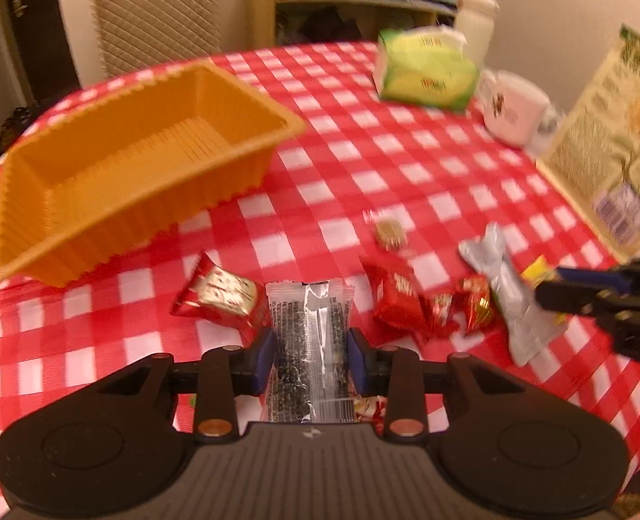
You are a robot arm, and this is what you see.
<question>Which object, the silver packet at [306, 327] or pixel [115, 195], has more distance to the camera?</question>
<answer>pixel [115, 195]</answer>
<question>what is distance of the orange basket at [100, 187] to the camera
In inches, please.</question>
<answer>approx. 10.9 inches</answer>
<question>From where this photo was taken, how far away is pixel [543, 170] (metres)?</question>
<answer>approx. 0.354 metres</answer>
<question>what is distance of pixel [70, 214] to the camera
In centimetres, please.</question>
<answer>approx. 25.4 centimetres</answer>
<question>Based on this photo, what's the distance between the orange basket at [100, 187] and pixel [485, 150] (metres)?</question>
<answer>approx. 0.450 metres</answer>
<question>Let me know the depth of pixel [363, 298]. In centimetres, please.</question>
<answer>approx. 23.0 centimetres</answer>
